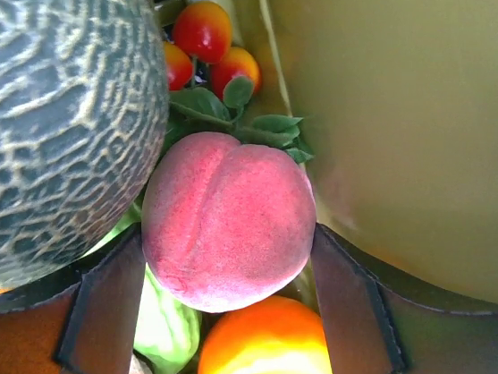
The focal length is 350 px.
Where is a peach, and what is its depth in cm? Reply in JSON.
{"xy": [228, 206], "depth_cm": 12.1}
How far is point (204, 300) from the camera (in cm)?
12.2
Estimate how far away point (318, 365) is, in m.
0.176
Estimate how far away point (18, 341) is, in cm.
5.7
